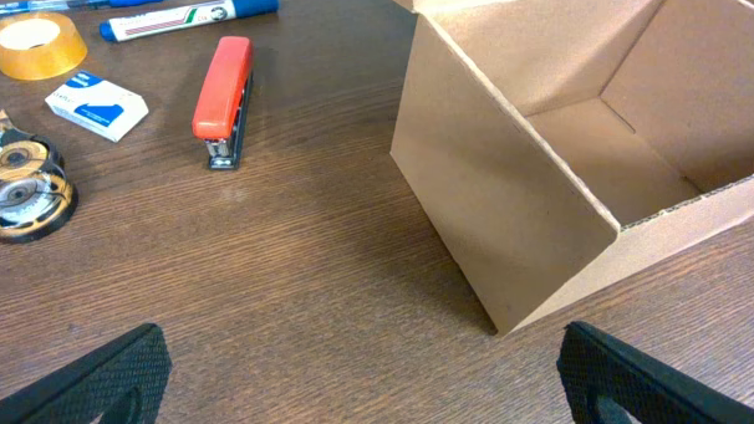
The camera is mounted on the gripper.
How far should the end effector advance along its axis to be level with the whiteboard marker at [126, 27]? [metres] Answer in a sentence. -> Looking down the gripper's axis, the fingertips are behind the whiteboard marker at [126, 27] by 0.256 metres.
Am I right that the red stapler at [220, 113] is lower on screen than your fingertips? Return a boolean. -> False.
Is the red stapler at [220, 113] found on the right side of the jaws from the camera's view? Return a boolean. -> false
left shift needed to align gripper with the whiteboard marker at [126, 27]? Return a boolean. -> true
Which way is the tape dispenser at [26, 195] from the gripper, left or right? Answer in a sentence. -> Measured against the claw, the tape dispenser at [26, 195] lies left.
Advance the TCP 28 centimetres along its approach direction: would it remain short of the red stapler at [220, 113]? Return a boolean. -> false
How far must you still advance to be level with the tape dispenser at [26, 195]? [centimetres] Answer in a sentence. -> The approach-axis offset between the TCP and the tape dispenser at [26, 195] is 11.9 centimetres.
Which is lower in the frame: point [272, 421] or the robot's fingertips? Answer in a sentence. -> Point [272, 421] is lower in the frame.
